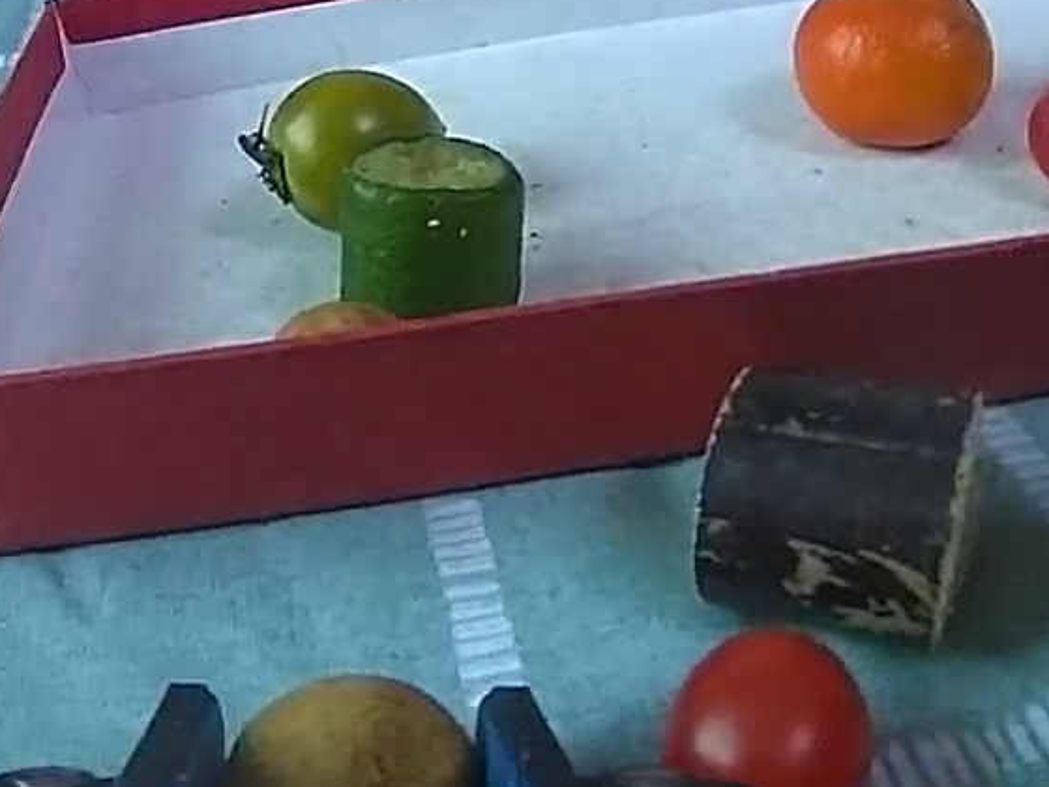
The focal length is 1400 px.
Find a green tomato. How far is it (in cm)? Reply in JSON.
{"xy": [351, 126], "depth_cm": 27.2}
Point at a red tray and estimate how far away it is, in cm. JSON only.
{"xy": [398, 422], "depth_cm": 21.0}
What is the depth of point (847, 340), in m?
0.203
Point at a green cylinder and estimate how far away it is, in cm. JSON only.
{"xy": [429, 225], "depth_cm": 24.0}
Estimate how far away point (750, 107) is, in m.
0.316
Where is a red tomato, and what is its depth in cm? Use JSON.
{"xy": [772, 726], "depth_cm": 14.7}
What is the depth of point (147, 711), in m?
0.192
